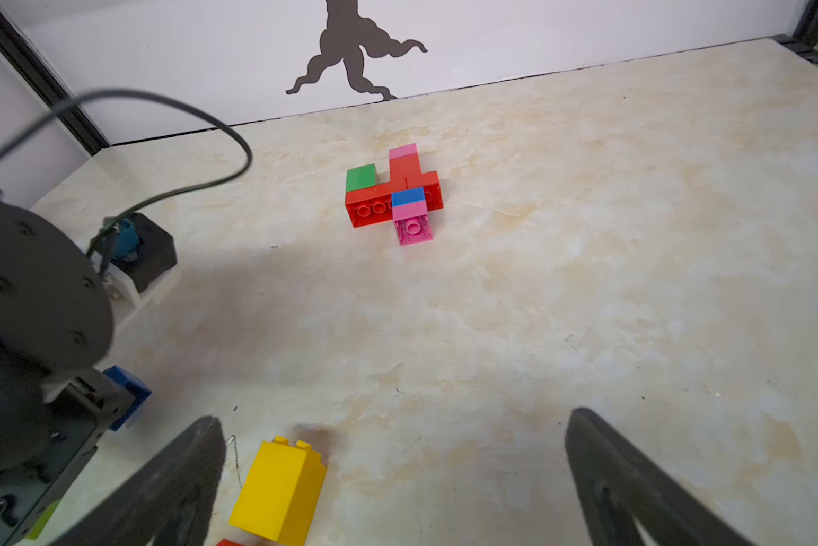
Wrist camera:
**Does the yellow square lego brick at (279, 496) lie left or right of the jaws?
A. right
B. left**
B.

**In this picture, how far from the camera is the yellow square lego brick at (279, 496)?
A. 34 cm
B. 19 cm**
B.

